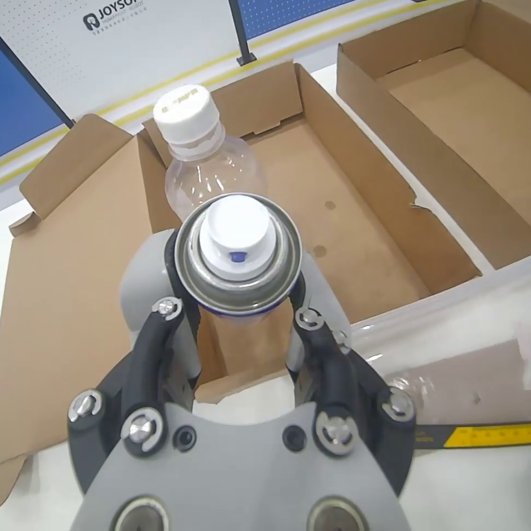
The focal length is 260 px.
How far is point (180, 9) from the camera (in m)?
1.659
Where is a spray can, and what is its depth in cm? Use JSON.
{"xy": [238, 250], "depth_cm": 8.9}
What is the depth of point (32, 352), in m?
0.272
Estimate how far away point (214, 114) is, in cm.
12.5
